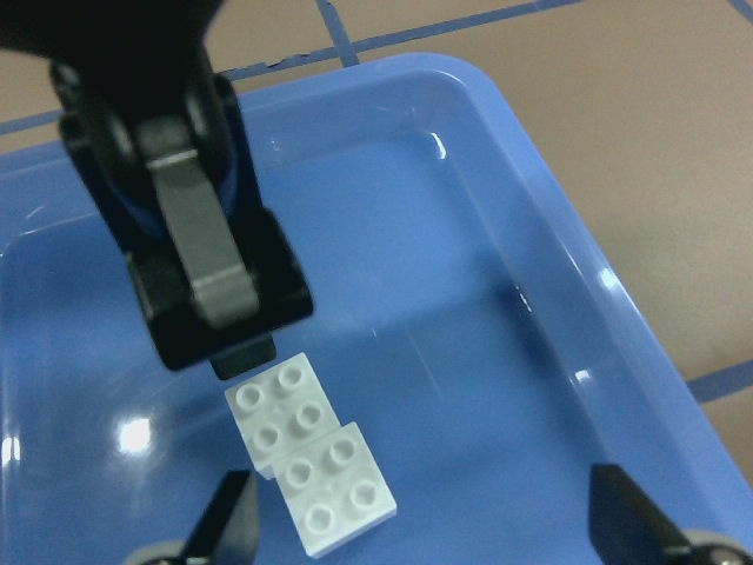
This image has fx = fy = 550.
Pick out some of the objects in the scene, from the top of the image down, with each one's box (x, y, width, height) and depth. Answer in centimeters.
- blue plastic tray: [0, 55, 753, 510]; 22.5 cm
- white toy brick: [225, 353, 115, 126]; 19.3 cm
- white toy brick: [273, 423, 124, 135]; 18.1 cm

